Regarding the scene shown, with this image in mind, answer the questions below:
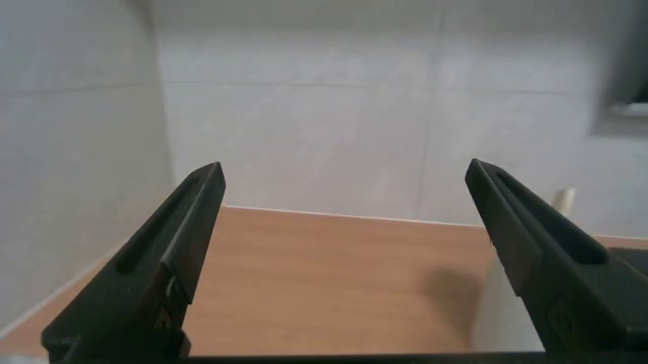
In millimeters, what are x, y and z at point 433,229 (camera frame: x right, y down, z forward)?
(334, 128, 992)

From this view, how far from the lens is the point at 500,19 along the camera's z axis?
82.4cm

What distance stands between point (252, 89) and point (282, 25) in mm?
195

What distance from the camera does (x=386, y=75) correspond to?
90.4 cm

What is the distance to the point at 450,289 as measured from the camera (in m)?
0.718

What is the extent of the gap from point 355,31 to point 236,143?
0.477 m

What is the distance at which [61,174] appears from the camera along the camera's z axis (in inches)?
27.48

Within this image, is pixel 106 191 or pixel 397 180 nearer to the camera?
pixel 106 191

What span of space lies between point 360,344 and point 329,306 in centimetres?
10.9

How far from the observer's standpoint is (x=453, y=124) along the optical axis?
92.9 cm

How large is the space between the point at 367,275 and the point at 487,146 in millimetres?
520

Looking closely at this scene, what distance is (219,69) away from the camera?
958 millimetres

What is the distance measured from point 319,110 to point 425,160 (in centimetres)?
34.5

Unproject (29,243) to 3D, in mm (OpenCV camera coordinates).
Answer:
(-576, 112, 643)

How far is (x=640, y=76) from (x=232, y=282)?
1.126 m

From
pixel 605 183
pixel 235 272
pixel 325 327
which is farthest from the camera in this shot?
pixel 605 183

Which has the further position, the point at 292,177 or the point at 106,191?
the point at 292,177

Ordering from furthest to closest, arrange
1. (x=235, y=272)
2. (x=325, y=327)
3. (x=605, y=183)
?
(x=605, y=183) > (x=235, y=272) > (x=325, y=327)

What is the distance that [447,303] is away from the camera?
672 mm

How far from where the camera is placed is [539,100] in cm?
87.9

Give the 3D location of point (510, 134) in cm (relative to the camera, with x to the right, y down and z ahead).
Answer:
(52.8, -14.5, 92.0)

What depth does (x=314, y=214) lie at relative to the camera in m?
1.066

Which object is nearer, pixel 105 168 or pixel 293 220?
pixel 105 168
